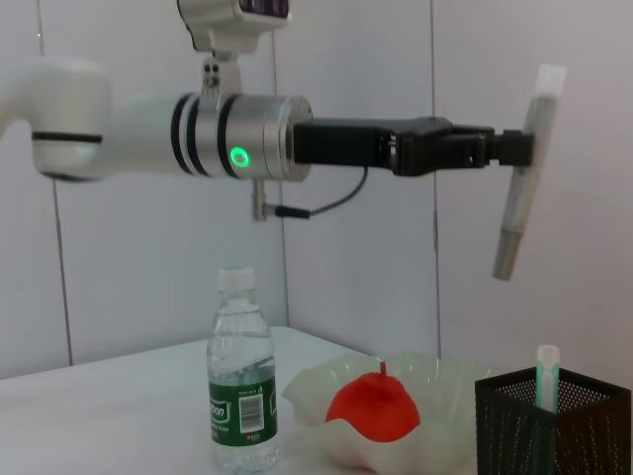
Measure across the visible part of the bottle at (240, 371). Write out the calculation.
True size ≈ 5.8 cm
Edge pixels: (208, 373), (274, 370)
Size in the image = sqrt((274 - 208)^2 + (373 - 370)^2) = 66 px
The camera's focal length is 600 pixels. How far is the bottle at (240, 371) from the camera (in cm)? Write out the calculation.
Depth = focal length * true size / size in the image = 600 * 5.8 / 66 = 52.7 cm
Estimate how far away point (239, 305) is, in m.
0.531
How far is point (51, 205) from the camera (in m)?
0.881
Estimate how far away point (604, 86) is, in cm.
53.3
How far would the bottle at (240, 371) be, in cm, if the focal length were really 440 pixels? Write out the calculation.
Depth = focal length * true size / size in the image = 440 * 5.8 / 66 = 38.7 cm
